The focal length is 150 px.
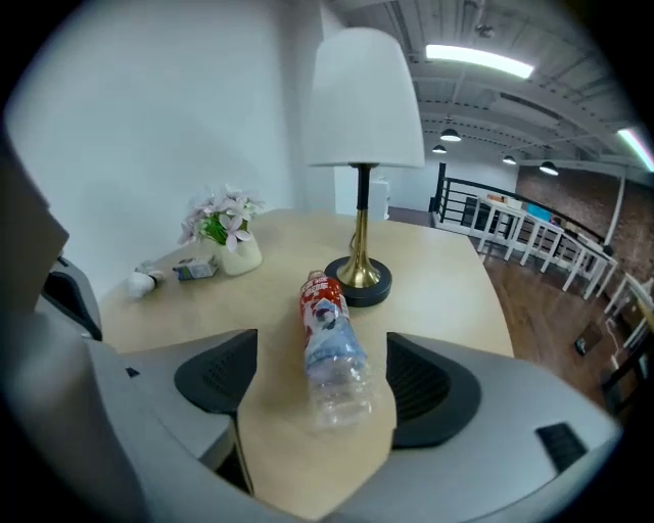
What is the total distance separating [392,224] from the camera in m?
0.562

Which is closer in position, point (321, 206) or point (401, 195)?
point (321, 206)

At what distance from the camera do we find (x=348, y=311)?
23.6 centimetres

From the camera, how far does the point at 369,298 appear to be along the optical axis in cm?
23.4

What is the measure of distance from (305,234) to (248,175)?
519 millimetres

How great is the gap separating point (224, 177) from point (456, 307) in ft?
3.039

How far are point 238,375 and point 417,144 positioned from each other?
231mm

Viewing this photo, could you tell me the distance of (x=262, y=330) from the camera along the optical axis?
21.1cm

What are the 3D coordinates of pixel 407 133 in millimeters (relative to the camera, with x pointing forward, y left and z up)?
(113, -81, 123)

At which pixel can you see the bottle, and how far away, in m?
(325,305), 0.173 m

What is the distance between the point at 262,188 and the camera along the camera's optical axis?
0.797 metres

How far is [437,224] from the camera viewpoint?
8.156 feet

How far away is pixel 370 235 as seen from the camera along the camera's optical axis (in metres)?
0.482

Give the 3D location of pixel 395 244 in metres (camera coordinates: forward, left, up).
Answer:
(0.419, -0.209, 0.045)

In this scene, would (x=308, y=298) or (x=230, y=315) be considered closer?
(x=308, y=298)

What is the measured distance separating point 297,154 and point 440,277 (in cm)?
109.2

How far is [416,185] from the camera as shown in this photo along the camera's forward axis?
14.354 ft

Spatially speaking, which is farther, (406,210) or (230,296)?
(406,210)
